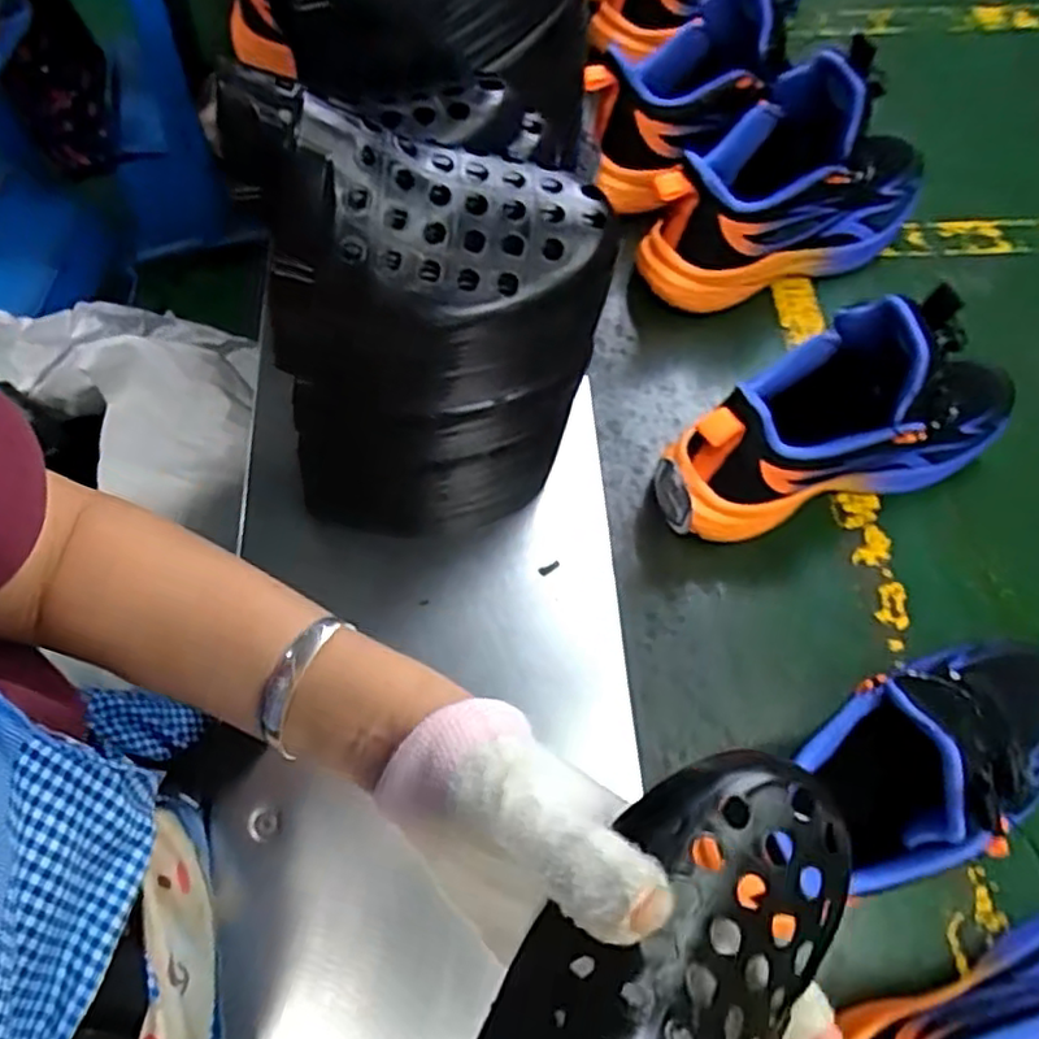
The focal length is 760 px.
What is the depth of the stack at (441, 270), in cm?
39.7
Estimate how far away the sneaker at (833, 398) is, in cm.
47.1
